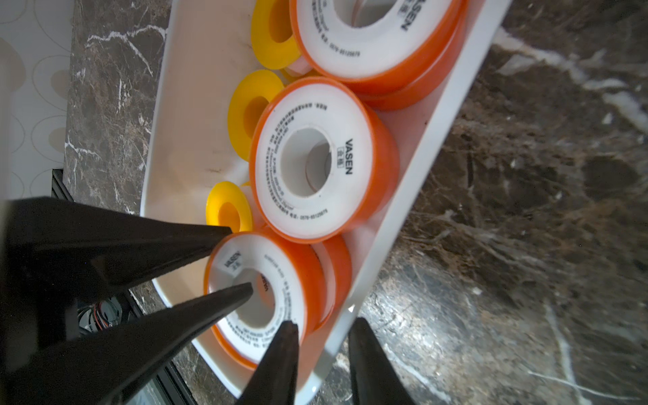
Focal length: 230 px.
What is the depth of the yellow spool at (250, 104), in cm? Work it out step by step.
Physical size ~ 5.5 cm
Edges: (231, 144), (268, 70)
Size in the image = sqrt((268 - 231)**2 + (144 - 70)**2) = 83 px
Depth = focal length * physical size / size in the image = 230 * 5.5 / 83 = 15.2 cm
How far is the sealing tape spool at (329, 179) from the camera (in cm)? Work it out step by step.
Physical size ~ 7.5 cm
Edges: (268, 105), (364, 221)
Size in the image = sqrt((364 - 268)**2 + (221 - 105)**2) = 151 px
Depth = focal length * physical size / size in the image = 230 * 7.5 / 151 = 11.4 cm
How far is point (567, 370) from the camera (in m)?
0.10
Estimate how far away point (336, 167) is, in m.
0.10
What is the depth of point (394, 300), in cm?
14.3
